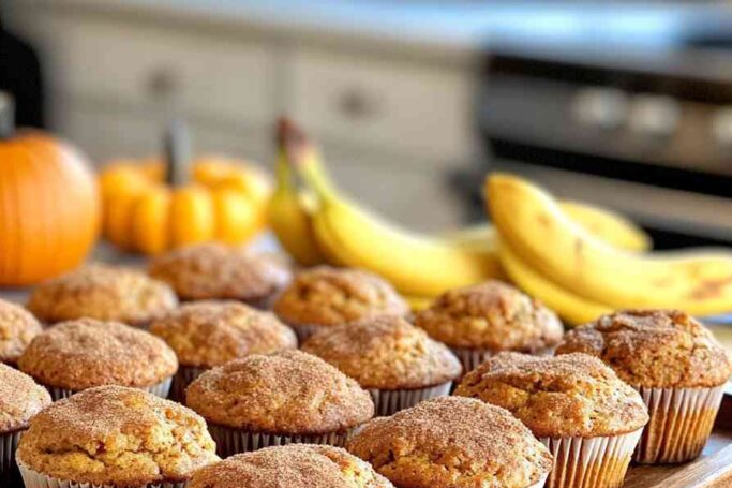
How much length does the pumpkin stem located at (x=178, y=153) have? (Unit: metres)
0.04 meters or so.
Find the depth of the pumpkin stem located at (x=178, y=153). (Unit: metres)
I'd estimate 1.34 meters.
